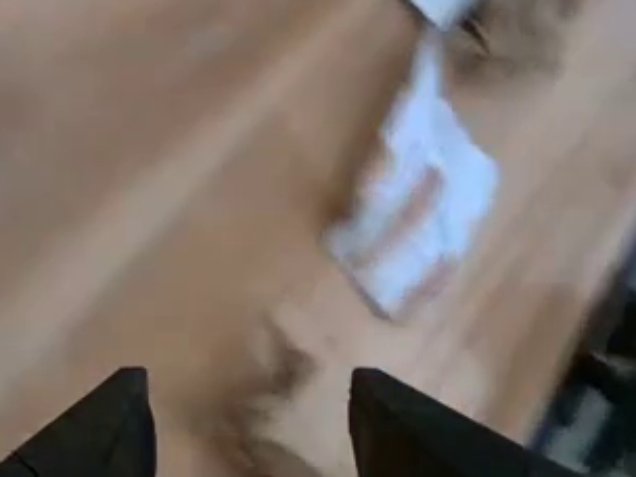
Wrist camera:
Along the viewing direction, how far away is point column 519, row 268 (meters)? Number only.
0.300
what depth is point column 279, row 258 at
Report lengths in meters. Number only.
0.212
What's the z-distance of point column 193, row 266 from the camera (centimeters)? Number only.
19.1
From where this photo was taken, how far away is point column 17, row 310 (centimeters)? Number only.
15.6
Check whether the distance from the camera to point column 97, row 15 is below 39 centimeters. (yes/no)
yes
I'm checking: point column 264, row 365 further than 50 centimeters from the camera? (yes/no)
no
